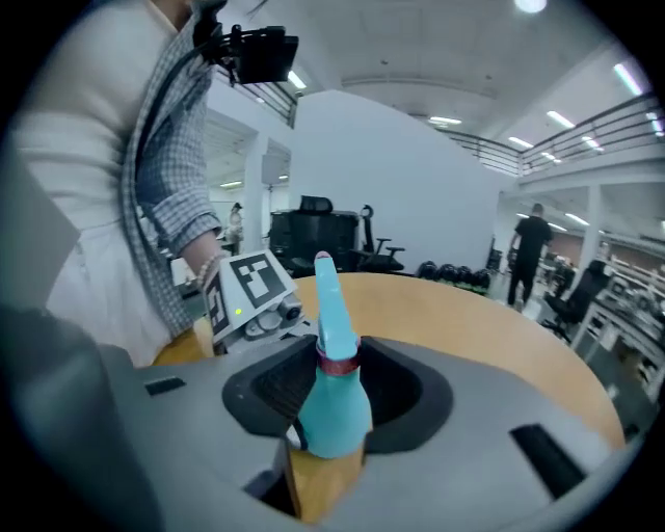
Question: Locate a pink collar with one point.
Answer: (x=338, y=364)

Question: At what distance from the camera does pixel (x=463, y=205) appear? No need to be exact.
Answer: 7 ft.

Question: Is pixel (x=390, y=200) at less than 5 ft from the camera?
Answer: No.

